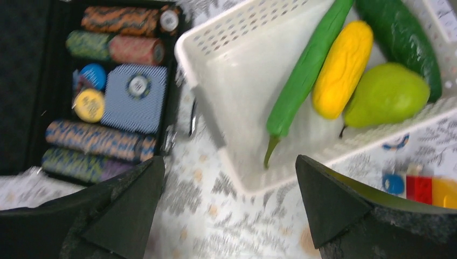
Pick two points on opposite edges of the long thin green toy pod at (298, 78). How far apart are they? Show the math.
Real span ≈ 3.3 cm
Opposite edges: (290, 74), (312, 86)
Span in the image = √((312 − 290)² + (86 − 74)²) = 25 px
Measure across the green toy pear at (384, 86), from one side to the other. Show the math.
Real span ≈ 7.0 cm
Opposite edges: (381, 64), (389, 123)
Span in the image = √((389 − 381)² + (123 − 64)²) = 60 px
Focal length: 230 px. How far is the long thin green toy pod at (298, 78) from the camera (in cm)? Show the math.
Depth = focal length × real span / span in the image = 230 × 3.3 / 25 = 30.4 cm
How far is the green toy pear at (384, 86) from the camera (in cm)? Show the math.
Depth = focal length × real span / span in the image = 230 × 7.0 / 60 = 26.8 cm
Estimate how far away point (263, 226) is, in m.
0.34
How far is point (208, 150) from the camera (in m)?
0.36
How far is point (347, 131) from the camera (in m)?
0.32
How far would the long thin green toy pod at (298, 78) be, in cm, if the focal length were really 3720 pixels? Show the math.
Depth = focal length × real span / span in the image = 3720 × 3.3 / 25 = 491.0 cm
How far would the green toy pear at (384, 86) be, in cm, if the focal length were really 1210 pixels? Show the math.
Depth = focal length × real span / span in the image = 1210 × 7.0 / 60 = 141.2 cm
